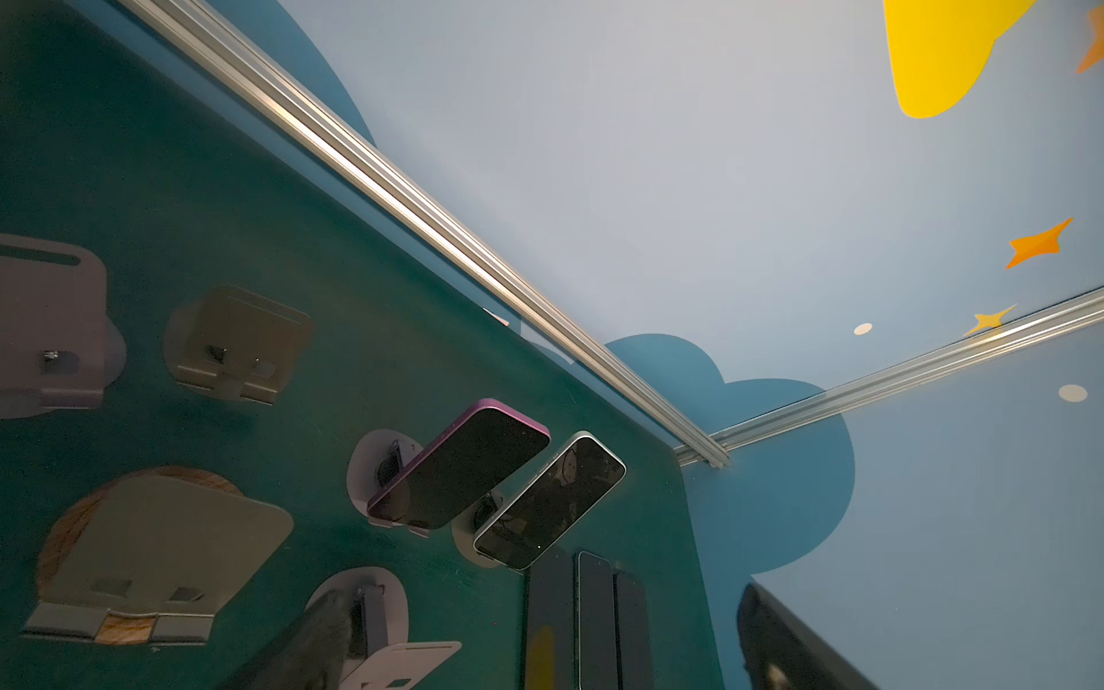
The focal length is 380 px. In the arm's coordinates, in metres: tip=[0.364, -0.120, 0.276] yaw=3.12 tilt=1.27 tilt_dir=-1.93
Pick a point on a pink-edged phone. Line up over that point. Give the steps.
Pink-edged phone: at (492, 439)
Where the gripper would land: (226, 671)
Gap right in the image ≈ 0.069 m
Gap up in the image ≈ 0.118 m
Image right, in the arm's axes = (cos(yaw), sin(yaw)) = (cos(3.12), sin(3.12)) = (-1.000, 0.022)
Image up, in the arm's axes = (-sin(yaw), cos(yaw)) = (-0.022, -1.000)
Move = gap right × image right + gap up × image up = 0.069 × (-1.000, 0.022) + 0.118 × (-0.022, -1.000) = (-0.072, -0.116) m
Goal = tip + move = (0.364, -0.120) + (-0.072, -0.116) = (0.292, -0.236) m
Length of the move = √((-0.072)² + (-0.116)²) = 0.137 m
Lined up before the move (within 0.02 m)? 0.137 ≥ 0.02, so no
